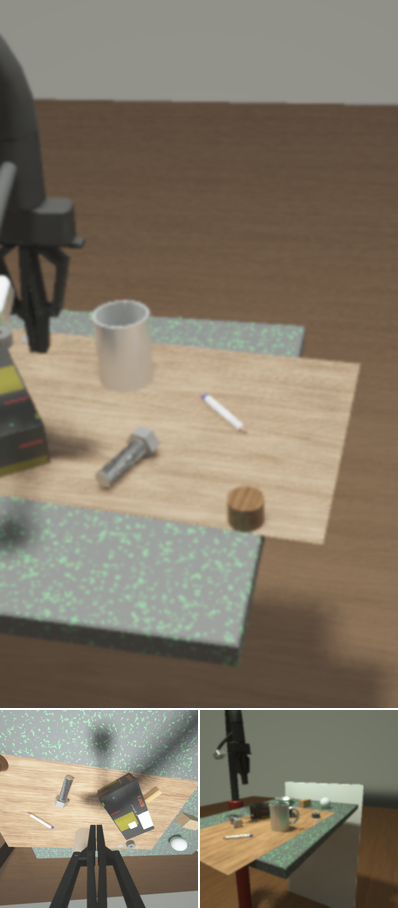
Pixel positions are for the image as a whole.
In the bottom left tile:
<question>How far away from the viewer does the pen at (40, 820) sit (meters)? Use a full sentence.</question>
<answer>The estimated depth of the pen at (40, 820) from the camera is 0.323m.</answer>
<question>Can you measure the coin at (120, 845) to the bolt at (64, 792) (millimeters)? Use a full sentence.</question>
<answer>A straight line from the coin at (120, 845) to the bolt at (64, 792) would be 328mm long.</answer>
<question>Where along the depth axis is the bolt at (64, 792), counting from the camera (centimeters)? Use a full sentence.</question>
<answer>The bolt at (64, 792) is at a depth of 25.5cm.</answer>
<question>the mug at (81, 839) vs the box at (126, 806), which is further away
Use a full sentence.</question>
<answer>Of the mug at (81, 839) and the box at (126, 806), the one sitting further away is the mug.</answer>
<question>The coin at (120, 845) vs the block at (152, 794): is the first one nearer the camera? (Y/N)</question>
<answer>N.</answer>
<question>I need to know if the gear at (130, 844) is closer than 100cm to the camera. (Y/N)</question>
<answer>Y.</answer>
